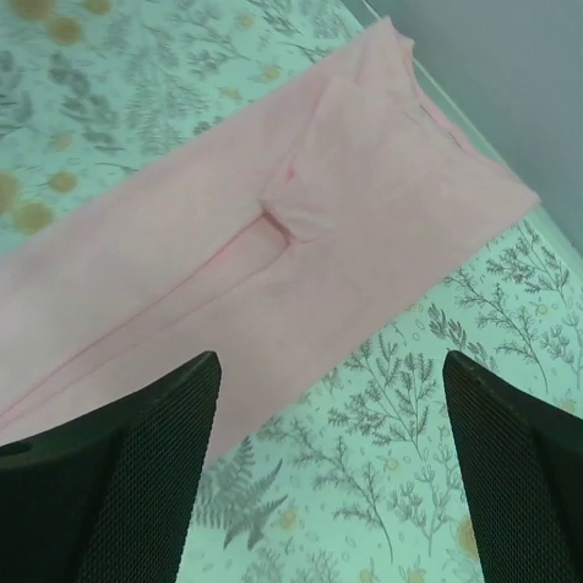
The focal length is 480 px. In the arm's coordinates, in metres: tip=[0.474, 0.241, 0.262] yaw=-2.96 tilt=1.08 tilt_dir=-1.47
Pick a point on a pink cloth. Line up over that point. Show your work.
Pink cloth: at (273, 241)
Spot straight below the gripper: (287, 383)
Error right in the picture ≈ -0.015 m
Error up in the picture ≈ 0.123 m
Picture right, in the arm's axes = (cos(yaw), sin(yaw)) = (cos(-2.96), sin(-2.96)) = (-0.984, -0.181)
Picture up, in the arm's axes = (-sin(yaw), cos(yaw)) = (0.181, -0.984)
Move = error right × picture right + error up × picture up = -0.015 × (-0.984, -0.181) + 0.123 × (0.181, -0.984) = (0.037, -0.118) m
Goal = tip + move = (0.474, 0.241) + (0.037, -0.118) = (0.511, 0.123) m
Distance to move = √(0.037² + (-0.118)²) = 0.124 m
Lined up before moving (within 0.02 m)? 0.124 ≥ 0.02, so no
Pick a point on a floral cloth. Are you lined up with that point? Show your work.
Floral cloth: at (66, 92)
Spot straight below the gripper: (287, 383)
Error right in the picture ≈ -0.199 m
Error up in the picture ≈ 0.247 m
Picture right, in the arm's axes = (cos(yaw), sin(yaw)) = (cos(-2.96), sin(-2.96)) = (-0.984, -0.181)
Picture up, in the arm's axes = (-sin(yaw), cos(yaw)) = (0.181, -0.984)
Move = error right × picture right + error up × picture up = -0.199 × (-0.984, -0.181) + 0.247 × (0.181, -0.984) = (0.241, -0.207) m
Goal = tip + move = (0.474, 0.241) + (0.241, -0.207) = (0.715, 0.034) m
Distance to move = √(0.241² + (-0.207)²) = 0.318 m
Lined up (within 0.02 m)? 0.318 ≥ 0.02, so no
